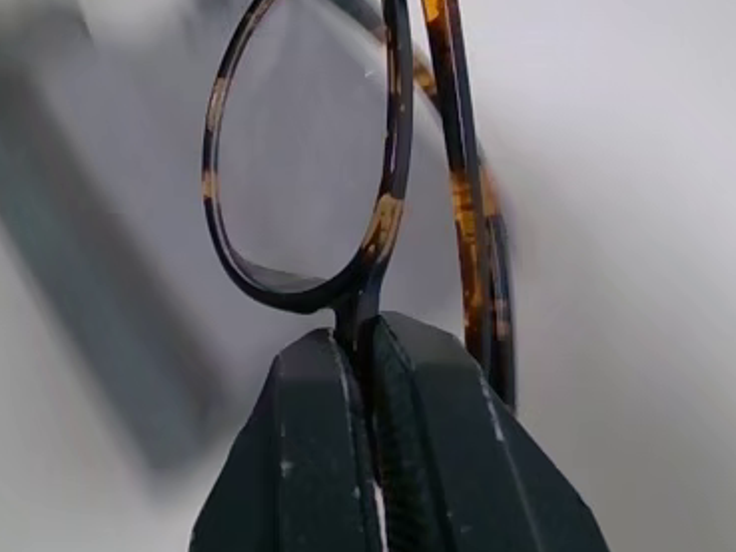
* **the point at x=431, y=365 camera range (cm):** 7.9
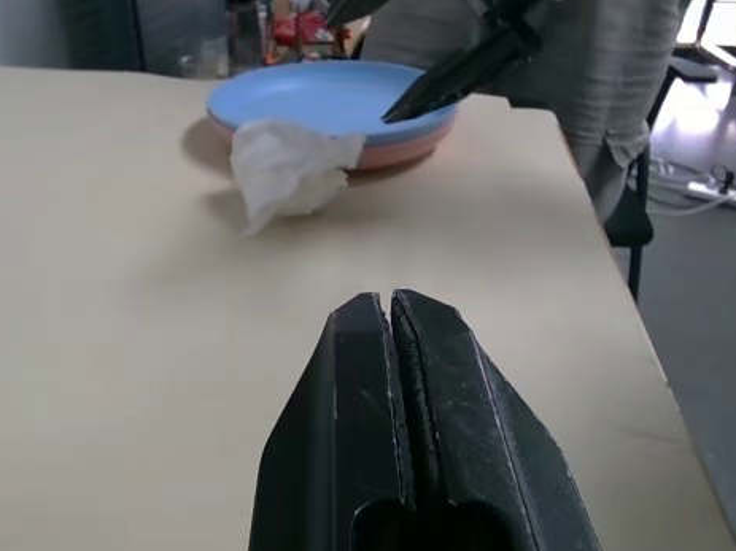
* **the pink plate at x=404, y=146 camera range (cm):** 42.1
